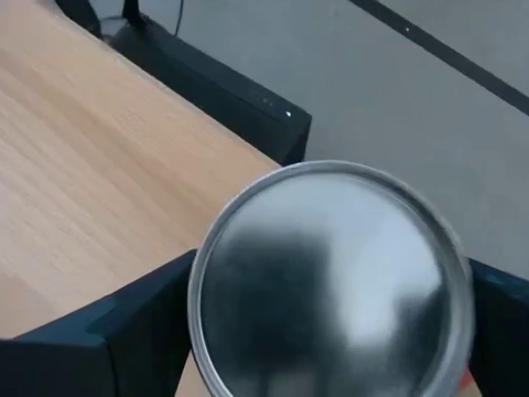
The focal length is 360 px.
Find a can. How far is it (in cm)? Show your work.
Pixel: (331, 304)
Edge pixels: (191, 279), (470, 279)
Size in the image = 470 − 191 = 279 px
Actual size ≈ 6.6 cm
Depth = focal length × actual size / size in the image = 360 × 6.6 / 279 = 8.5 cm
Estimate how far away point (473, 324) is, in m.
0.084
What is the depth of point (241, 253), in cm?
8.6
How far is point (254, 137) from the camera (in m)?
0.698
